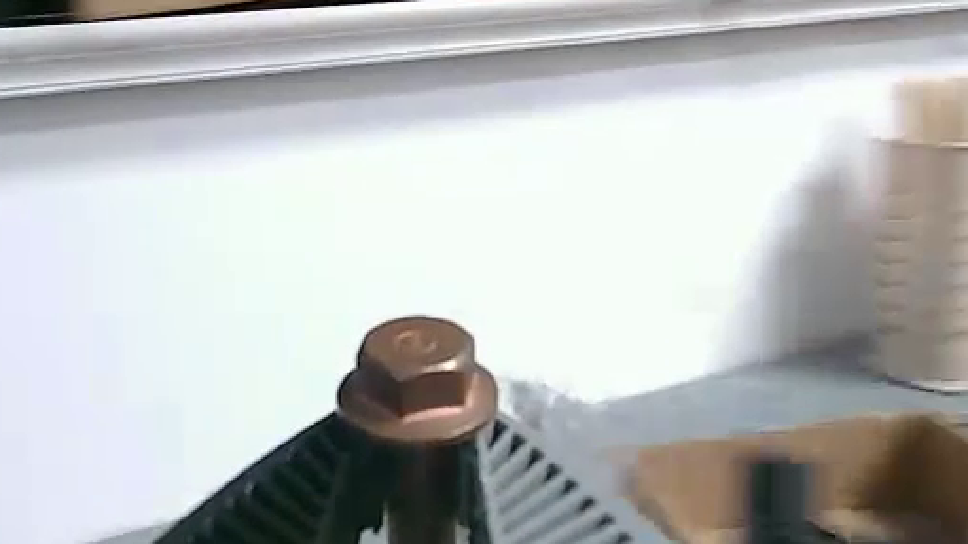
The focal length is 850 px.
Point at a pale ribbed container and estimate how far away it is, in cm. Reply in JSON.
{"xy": [955, 254], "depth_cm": 52.9}
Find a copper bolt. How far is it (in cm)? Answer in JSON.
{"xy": [421, 398], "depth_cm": 11.6}
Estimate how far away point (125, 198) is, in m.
0.441
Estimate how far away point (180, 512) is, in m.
0.477
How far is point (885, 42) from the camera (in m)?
0.629
